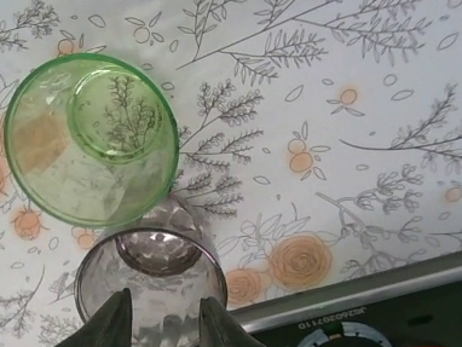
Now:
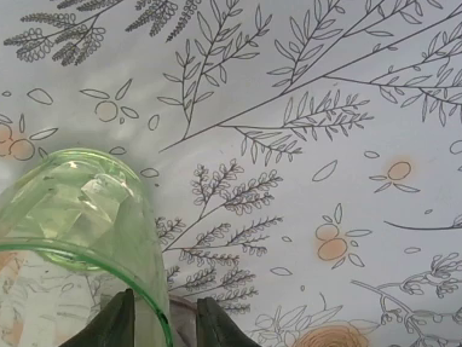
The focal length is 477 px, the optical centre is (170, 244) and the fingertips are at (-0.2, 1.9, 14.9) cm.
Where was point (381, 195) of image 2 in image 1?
[336, 116]
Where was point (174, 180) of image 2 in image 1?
[185, 93]
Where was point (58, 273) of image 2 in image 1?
[91, 165]
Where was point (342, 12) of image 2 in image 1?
out of view
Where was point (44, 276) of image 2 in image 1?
[79, 166]
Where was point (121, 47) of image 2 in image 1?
out of view
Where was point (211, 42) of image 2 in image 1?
out of view
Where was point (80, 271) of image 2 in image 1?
[108, 164]
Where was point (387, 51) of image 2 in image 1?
[335, 2]
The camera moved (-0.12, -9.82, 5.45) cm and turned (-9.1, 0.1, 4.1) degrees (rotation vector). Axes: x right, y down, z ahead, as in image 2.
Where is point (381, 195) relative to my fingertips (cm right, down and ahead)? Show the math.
Same point in image 1: (336, 116)
Lens distortion: small
With the camera's turn undone = (336, 116) rotated by (9.1, -0.1, -4.1) degrees = (332, 18)
Disparity in y = 18 - 195 = -177 px
Pixels from centre = 18 - 244 = -226 px
Depth = (focal length × move down - pixels from centre × move ahead) / disparity = (477 × (-9.82) - (-226) × 5.45) / (-177) = (-4684.14 - (-1231.7)) / (-177) = -3452.44 / (-177) = 19.5 cm
Right of the camera = (x - centre x) × depth / focal length = (381 - 170) × 19.5 / 477 = 8.6 cm
Down from the camera = (y - centre y) × depth / focal length = (195 - 244) × 19.5 / 477 = -2.0 cm
From the fingertips = (right, down, depth) - fingertips = (8.6, -2.0, 19.5) - (-0.2, 1.9, 14.9) = (8.8, -3.9, 4.6) cm
Between the fingers? no
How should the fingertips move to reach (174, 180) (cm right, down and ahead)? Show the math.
Same point in image 1: (185, 93)
Lens distortion: small
With the camera's turn undone = (185, 93) rotated by (9.1, -0.1, -4.1) degrees = (171, 4)
Disparity in y = 4 - 180 = -176 px
Pixels from centre = 4 - 244 = -240 px
Depth = (focal length × move down - pixels from centre × move ahead) / disparity = (477 × (-9.82) - (-240) × 5.45) / (-176) = (-4684.14 - (-1308)) / (-176) = -3376.14 / (-176) = 19.2 cm
Right of the camera = (x - centre x) × depth / focal length = (174 - 170) × 19.2 / 477 = 0.2 cm
Down from the camera = (y - centre y) × depth / focal length = (180 - 244) × 19.2 / 477 = -2.6 cm
From the fingertips = (right, down, depth) - fingertips = (0.2, -2.6, 19.2) - (-0.2, 1.9, 14.9) = (0.4, -4.5, 4.3) cm
Between the fingers? no
